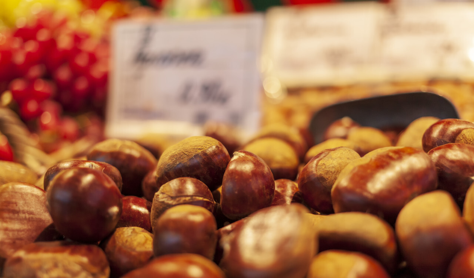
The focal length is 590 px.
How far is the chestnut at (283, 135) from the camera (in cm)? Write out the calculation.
Edges: (261, 129), (308, 148)
Actual size ≈ 2.9 cm
Size in the image = √((308 − 261)² + (148 − 129)²) = 51 px
Depth = focal length × actual size ÷ size in the image = 590 × 2.9 ÷ 51 = 33.5 cm
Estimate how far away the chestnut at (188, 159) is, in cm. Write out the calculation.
Edges: (157, 163), (228, 163)
Actual size ≈ 2.9 cm
Size in the image = 228 − 157 = 71 px
Depth = focal length × actual size ÷ size in the image = 590 × 2.9 ÷ 71 = 24.1 cm
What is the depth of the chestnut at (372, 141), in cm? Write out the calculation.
Edges: (347, 139), (390, 139)
Actual size ≈ 2.3 cm
Size in the image = 390 − 347 = 43 px
Depth = focal length × actual size ÷ size in the image = 590 × 2.3 ÷ 43 = 31.6 cm
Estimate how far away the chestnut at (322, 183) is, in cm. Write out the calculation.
Edges: (345, 147), (315, 210)
Actual size ≈ 2.7 cm
Size in the image = √((345 − 315)² + (210 − 147)²) = 70 px
Depth = focal length × actual size ÷ size in the image = 590 × 2.7 ÷ 70 = 22.8 cm
